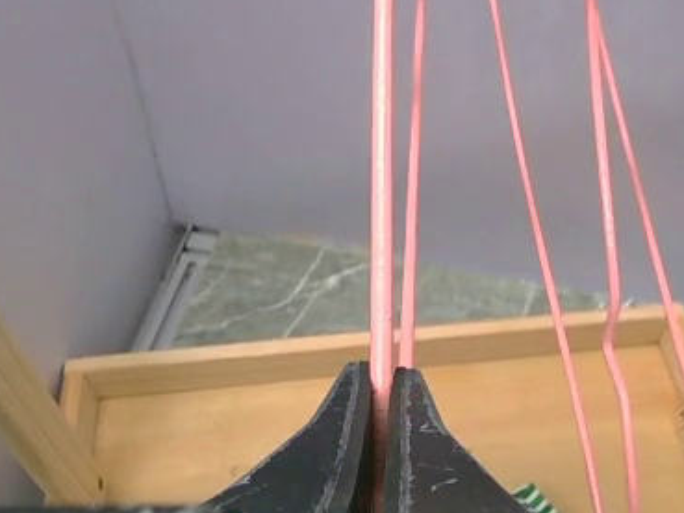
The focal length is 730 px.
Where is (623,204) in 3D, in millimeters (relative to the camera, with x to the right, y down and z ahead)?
(267, -50, 668)

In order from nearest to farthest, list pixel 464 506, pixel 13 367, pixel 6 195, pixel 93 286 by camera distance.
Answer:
pixel 464 506 < pixel 13 367 < pixel 6 195 < pixel 93 286

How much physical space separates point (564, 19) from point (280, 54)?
24.3cm

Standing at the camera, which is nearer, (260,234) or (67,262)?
(67,262)

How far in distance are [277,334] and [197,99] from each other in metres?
0.24

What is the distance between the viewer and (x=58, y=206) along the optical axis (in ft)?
1.97

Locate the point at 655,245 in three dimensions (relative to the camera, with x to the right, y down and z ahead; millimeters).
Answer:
(305, -11, 680)

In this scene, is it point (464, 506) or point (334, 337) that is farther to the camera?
point (334, 337)

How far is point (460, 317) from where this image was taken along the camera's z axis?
2.403ft

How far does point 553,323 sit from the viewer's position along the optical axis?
0.67m

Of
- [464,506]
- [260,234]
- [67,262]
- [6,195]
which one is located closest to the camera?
[464,506]

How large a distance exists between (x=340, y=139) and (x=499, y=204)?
0.548ft

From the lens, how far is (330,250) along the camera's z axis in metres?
0.79

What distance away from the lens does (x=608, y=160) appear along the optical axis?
62.4 cm

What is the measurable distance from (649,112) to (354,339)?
0.32 meters

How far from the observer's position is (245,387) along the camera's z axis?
2.221 ft

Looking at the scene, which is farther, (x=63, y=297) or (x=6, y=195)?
(x=63, y=297)

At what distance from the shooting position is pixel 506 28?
22.70 inches

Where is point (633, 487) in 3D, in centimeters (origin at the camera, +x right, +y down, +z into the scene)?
(25.1, 20.0, 59.4)

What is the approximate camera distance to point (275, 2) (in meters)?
0.61

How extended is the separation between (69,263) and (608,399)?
496 millimetres

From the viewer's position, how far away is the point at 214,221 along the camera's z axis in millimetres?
825

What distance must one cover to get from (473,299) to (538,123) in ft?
0.67
